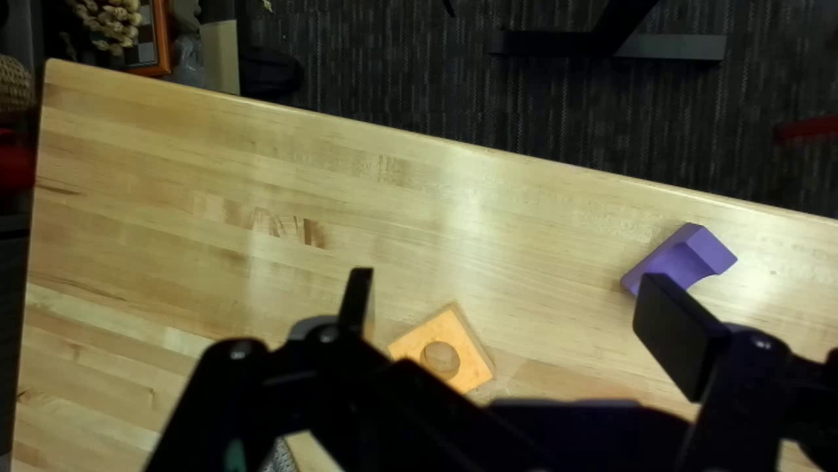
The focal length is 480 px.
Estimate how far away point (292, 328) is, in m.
0.488
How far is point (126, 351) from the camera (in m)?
0.568
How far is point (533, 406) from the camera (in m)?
0.095
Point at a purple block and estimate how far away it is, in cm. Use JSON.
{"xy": [685, 257], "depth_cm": 39.3}
